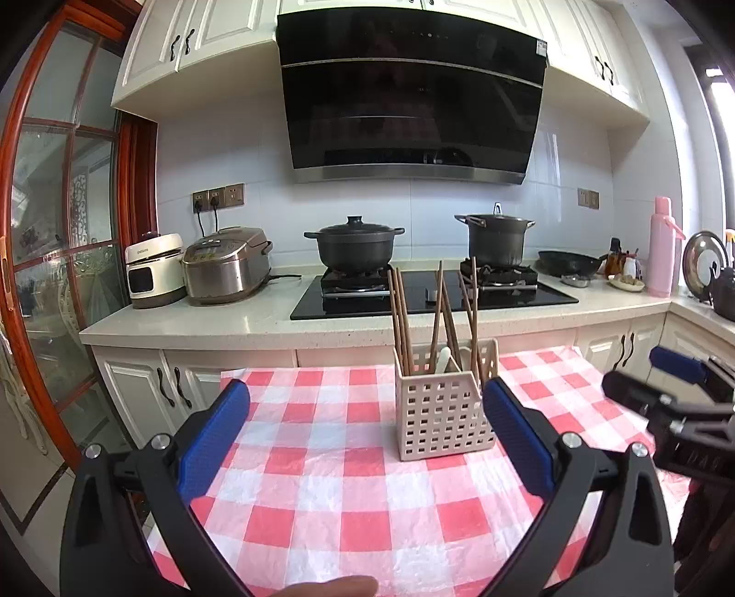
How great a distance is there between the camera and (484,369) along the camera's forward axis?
1.256ft

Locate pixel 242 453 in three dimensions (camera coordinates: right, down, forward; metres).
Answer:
(-0.189, 0.230, 0.359)

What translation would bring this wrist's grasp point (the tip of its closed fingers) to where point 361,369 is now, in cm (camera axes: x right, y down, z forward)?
(-1.0, 11.1, 47.3)

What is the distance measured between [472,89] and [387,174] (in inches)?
17.64

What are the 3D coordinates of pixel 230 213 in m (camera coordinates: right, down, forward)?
(-0.571, -0.374, 1.054)

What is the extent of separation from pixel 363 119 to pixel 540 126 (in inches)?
34.69

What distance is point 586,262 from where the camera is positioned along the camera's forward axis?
87.6 cm

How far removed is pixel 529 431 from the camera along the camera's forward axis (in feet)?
0.25

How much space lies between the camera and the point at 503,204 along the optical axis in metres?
1.08

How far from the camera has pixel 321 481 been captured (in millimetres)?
316

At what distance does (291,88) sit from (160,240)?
0.66 metres

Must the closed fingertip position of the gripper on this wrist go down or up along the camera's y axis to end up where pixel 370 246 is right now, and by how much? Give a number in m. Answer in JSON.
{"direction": "up", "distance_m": 0.185}

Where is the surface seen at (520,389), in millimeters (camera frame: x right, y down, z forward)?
(301, 169, 476)

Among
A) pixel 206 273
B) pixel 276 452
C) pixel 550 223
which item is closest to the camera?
pixel 276 452

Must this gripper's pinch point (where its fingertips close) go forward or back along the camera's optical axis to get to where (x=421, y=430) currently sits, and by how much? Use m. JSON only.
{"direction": "forward", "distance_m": 0.198}

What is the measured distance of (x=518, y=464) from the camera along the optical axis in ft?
0.25

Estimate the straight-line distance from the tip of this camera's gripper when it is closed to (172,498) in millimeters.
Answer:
99

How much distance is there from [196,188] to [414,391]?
1.22 metres

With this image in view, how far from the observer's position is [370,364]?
613 mm

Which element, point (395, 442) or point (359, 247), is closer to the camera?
point (395, 442)

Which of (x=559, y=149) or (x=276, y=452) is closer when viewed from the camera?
(x=276, y=452)

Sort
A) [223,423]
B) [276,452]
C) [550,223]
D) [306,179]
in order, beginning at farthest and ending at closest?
[550,223], [306,179], [276,452], [223,423]

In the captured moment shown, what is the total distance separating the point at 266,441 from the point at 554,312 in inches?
27.27

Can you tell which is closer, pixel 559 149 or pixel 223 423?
pixel 223 423

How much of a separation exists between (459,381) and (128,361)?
2.868ft

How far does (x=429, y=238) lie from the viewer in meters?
1.12

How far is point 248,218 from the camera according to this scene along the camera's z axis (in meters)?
1.07
